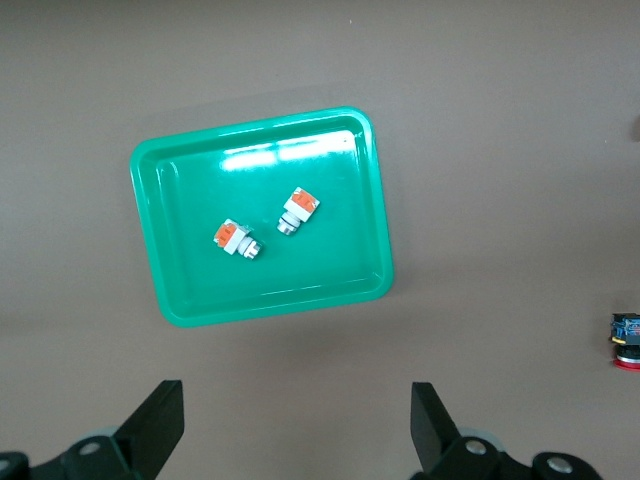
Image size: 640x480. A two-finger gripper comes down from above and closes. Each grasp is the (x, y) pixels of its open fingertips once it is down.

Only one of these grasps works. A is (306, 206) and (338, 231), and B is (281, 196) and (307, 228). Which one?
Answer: B

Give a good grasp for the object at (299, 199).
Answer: [[280, 200], [312, 224]]

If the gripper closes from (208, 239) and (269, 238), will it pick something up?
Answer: Yes

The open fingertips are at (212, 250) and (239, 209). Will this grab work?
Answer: Yes

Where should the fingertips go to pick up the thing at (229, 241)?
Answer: [[230, 257], [251, 222]]

